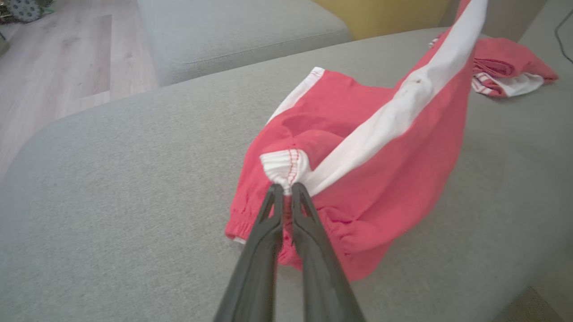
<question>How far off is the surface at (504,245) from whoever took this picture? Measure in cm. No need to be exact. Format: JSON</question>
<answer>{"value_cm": 23}</answer>
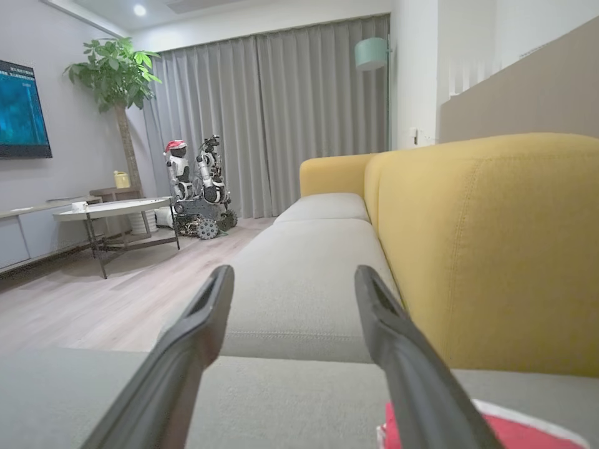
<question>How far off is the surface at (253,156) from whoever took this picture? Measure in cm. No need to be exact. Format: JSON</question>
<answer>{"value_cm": 375}</answer>
